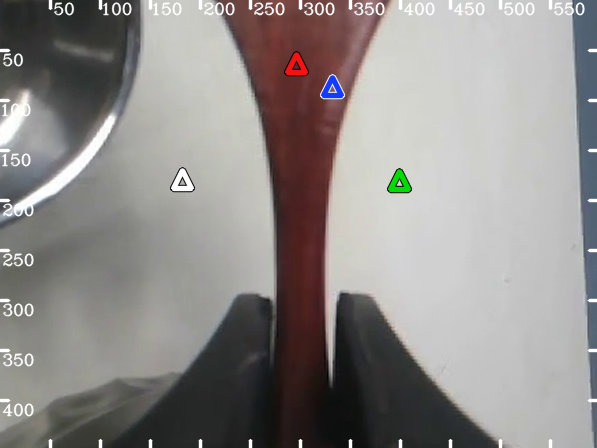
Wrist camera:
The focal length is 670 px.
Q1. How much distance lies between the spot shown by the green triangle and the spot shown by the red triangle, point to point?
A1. 0.185 metres.

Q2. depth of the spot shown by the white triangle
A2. 0.209 metres.

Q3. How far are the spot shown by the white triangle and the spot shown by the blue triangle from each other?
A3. 0.125 metres.

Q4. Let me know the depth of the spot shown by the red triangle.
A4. 0.089 metres.

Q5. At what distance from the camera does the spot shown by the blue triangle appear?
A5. 0.091 metres.

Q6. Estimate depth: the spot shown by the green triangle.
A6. 0.269 metres.

